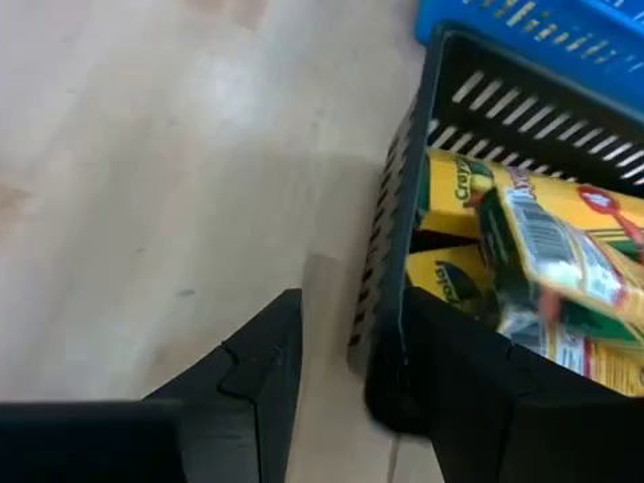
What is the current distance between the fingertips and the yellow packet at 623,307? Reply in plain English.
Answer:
From the end effector fingertips to the yellow packet at 623,307 it is 78 millimeters.
